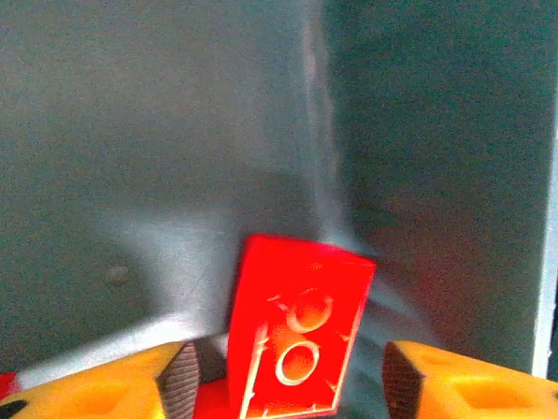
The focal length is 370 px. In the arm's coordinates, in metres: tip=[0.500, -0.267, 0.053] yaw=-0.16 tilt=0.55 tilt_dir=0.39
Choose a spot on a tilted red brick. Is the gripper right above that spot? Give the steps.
Tilted red brick: pixel (303, 327)
Going straight down, the gripper lands at: (286, 354)
Offset right in the picture ≈ 0.005 m
Offset up in the picture ≈ 0.007 m
Picture right, in the arm's axes = (cos(yaw), sin(yaw)) = (cos(-0.16), sin(-0.16)) = (0.987, -0.159)
Picture up, in the arm's axes = (-sin(yaw), cos(yaw)) = (0.159, 0.987)
Move = offset right × picture right + offset up × picture up = 0.005 × (0.987, -0.159) + 0.007 × (0.159, 0.987) = (0.006, 0.006) m
Target = tip + move = (0.500, -0.267) + (0.006, 0.006) = (0.506, -0.261) m
Distance to move = √(0.006² + 0.006²) = 0.008 m
Lined up (within 0.02 m)? 0.008 < 0.02, so yes
